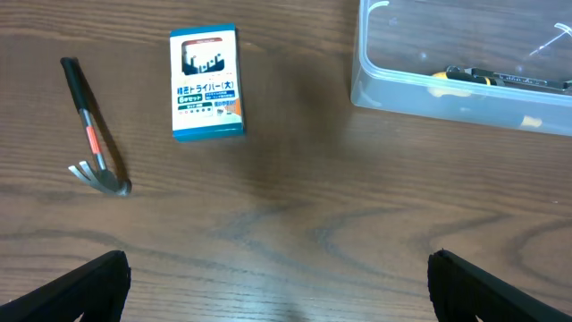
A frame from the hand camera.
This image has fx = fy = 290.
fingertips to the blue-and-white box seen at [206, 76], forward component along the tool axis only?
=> 26.3 cm
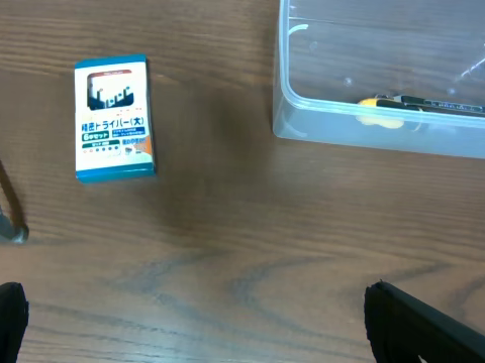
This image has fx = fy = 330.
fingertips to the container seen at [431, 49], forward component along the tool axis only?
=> 34.8 cm
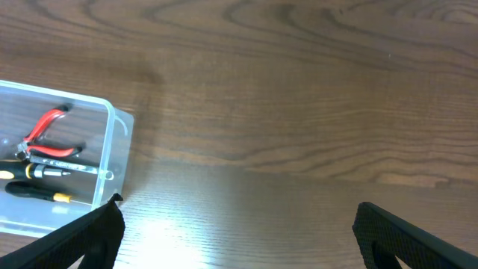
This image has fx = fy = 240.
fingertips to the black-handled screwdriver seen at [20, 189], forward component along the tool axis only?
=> 23.3 cm
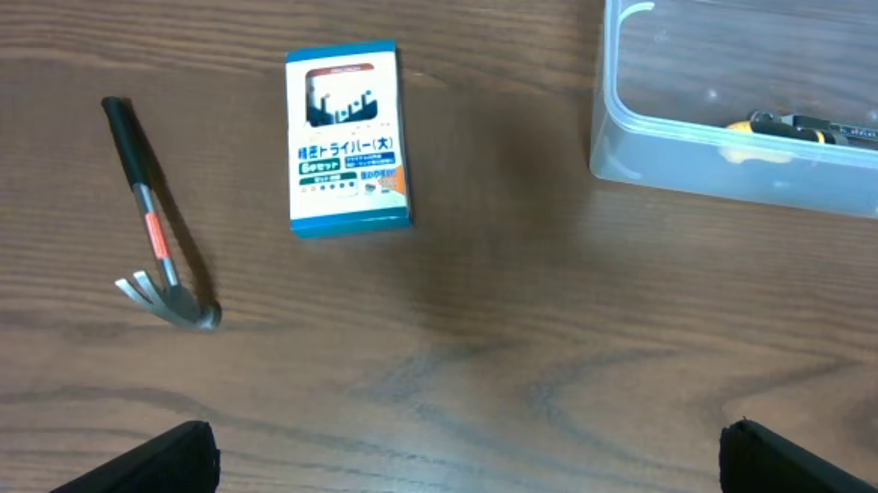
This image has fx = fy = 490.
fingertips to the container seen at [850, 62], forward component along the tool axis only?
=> 32.7 cm
